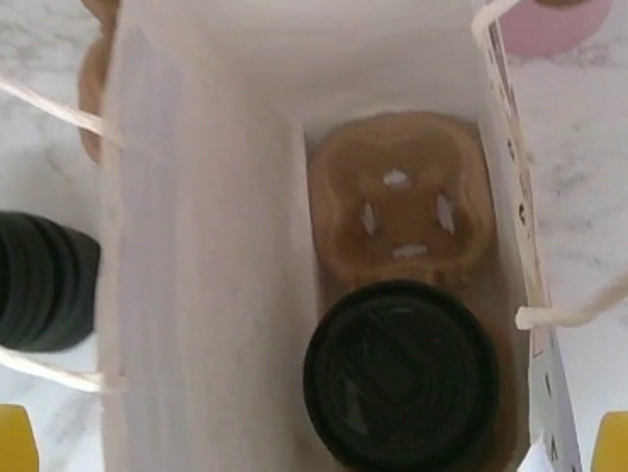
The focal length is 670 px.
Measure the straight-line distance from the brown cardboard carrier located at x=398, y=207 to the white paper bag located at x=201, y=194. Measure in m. The distance is about 0.20 m.
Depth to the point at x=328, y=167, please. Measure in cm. Depth: 41 cm.
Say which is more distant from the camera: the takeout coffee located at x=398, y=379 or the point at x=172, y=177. My answer is the takeout coffee located at x=398, y=379.
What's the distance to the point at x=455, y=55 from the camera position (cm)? Approximately 32 cm.
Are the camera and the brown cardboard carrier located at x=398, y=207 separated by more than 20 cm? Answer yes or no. Yes.
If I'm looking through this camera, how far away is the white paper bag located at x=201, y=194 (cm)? Roughly 26 cm.
